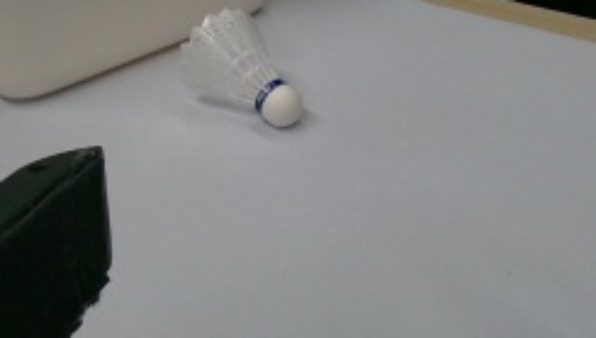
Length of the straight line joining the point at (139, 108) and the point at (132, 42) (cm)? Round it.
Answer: ~7 centimeters
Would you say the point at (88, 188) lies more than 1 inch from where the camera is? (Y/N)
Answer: Y
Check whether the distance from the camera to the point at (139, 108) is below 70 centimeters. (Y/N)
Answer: Y
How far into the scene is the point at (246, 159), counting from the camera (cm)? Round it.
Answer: Around 30 centimeters.
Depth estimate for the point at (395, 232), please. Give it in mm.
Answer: Roughly 245 millimeters from the viewpoint.
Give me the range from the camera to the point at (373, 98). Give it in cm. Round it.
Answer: That's 34 centimeters.
